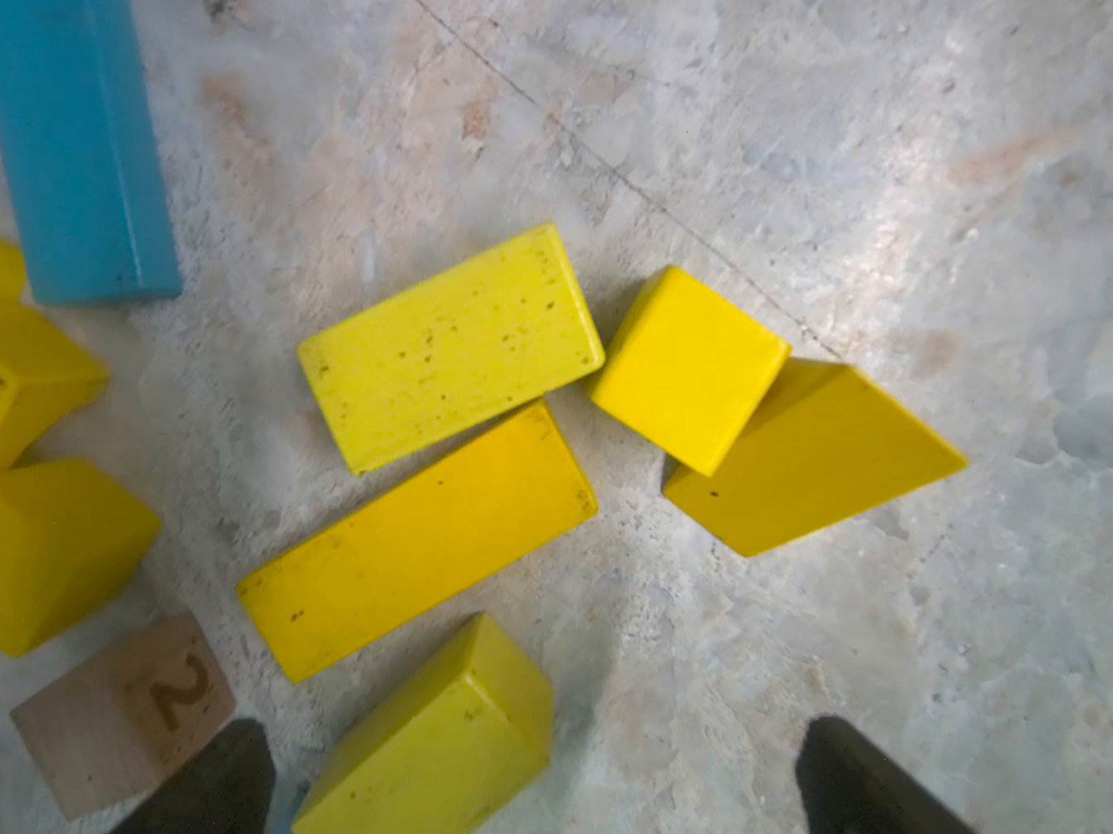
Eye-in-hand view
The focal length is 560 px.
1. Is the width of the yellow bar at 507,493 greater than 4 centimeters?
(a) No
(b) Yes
(a) No
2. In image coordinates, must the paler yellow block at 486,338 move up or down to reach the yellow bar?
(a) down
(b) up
(a) down
